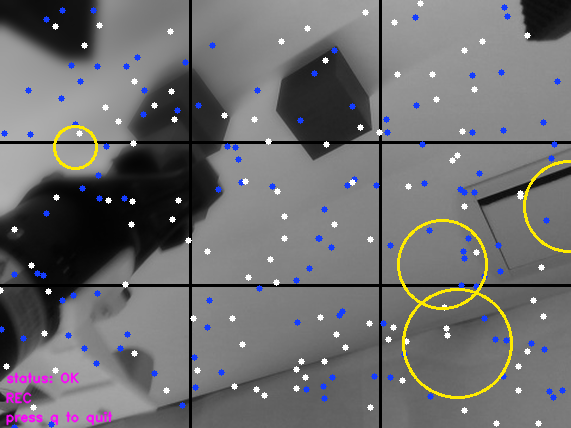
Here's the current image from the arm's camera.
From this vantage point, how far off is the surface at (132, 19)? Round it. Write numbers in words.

thirty-eight centimetres

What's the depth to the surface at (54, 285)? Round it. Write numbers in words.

twenty centimetres

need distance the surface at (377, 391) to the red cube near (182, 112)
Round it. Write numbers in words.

thirty-six centimetres

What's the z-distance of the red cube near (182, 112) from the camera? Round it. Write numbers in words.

thirty-seven centimetres

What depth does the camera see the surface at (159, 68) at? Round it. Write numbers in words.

forty centimetres

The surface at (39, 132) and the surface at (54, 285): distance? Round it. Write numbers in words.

twenty-eight centimetres

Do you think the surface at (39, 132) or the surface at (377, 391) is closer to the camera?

the surface at (39, 132)

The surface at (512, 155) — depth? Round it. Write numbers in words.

forty-four centimetres

